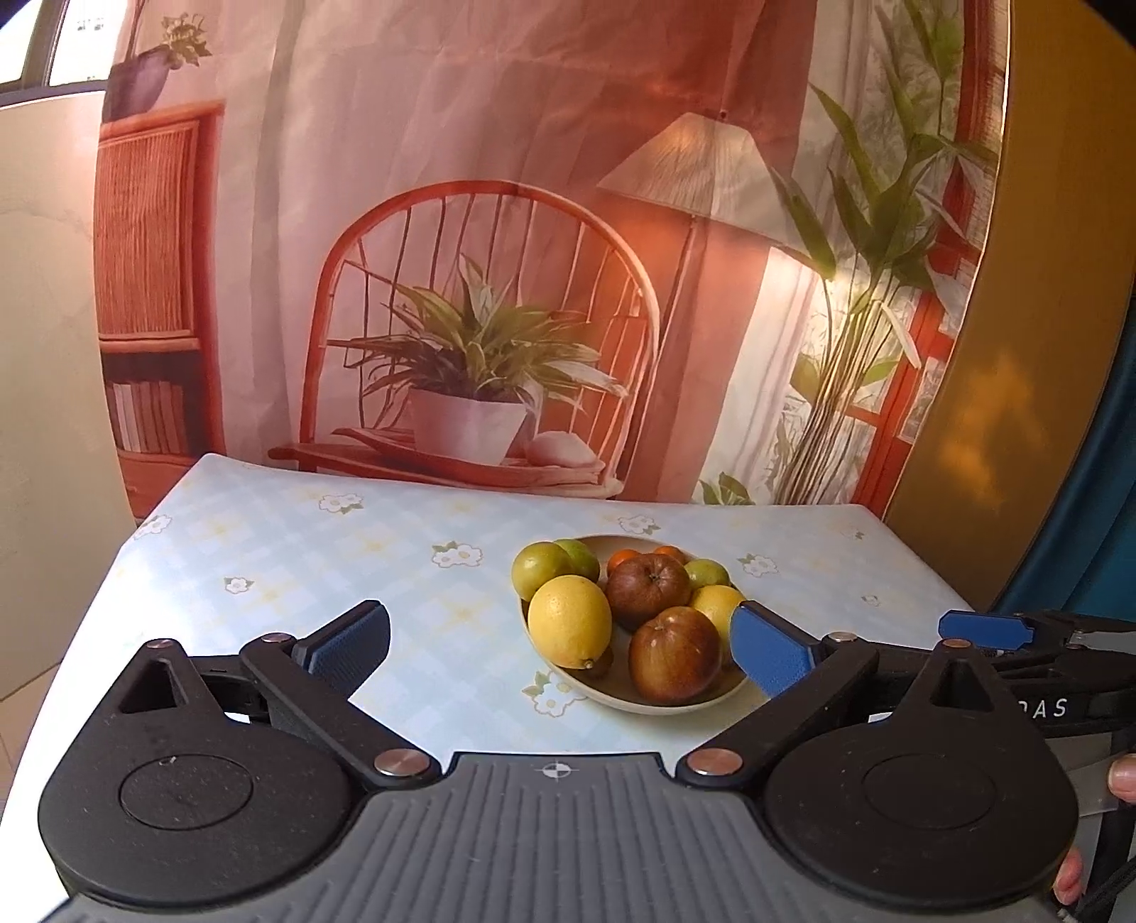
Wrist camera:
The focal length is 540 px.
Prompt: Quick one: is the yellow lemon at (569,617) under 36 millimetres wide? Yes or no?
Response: no

